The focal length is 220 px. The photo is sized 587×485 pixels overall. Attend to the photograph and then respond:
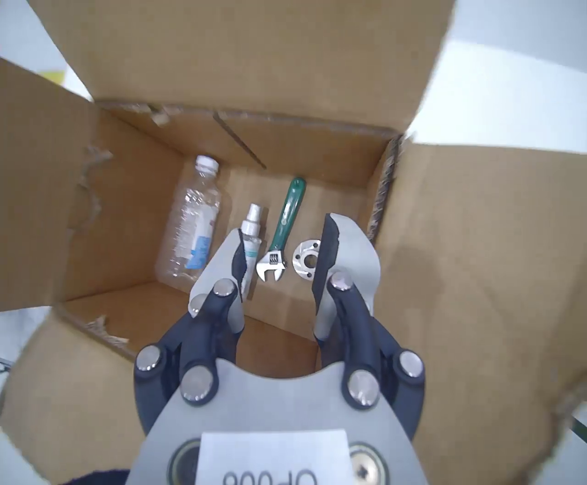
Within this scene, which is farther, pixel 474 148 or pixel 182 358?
pixel 474 148

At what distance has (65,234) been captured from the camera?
228 mm

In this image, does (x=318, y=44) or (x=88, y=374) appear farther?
(x=88, y=374)

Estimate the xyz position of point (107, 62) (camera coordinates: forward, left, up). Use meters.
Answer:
(0.167, 0.147, 0.142)

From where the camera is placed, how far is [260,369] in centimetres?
22.8

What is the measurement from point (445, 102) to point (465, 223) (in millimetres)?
258

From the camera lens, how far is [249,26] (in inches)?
4.68

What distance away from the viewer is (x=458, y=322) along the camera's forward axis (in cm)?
11.3

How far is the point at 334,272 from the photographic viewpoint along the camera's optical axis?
0.296 ft

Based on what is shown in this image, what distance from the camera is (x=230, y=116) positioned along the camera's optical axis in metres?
0.176

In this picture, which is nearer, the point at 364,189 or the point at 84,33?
the point at 84,33

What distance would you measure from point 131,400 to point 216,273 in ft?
0.565

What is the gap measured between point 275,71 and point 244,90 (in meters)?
0.029

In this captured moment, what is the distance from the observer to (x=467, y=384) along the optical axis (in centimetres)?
10.7

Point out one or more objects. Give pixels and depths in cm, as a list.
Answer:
- wrench [282,230]: 30.9 cm
- flange [304,258]: 30.4 cm

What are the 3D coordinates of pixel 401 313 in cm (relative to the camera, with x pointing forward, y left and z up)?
(12.9, -6.9, -4.7)

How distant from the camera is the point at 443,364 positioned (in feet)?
0.374

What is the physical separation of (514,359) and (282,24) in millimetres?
210
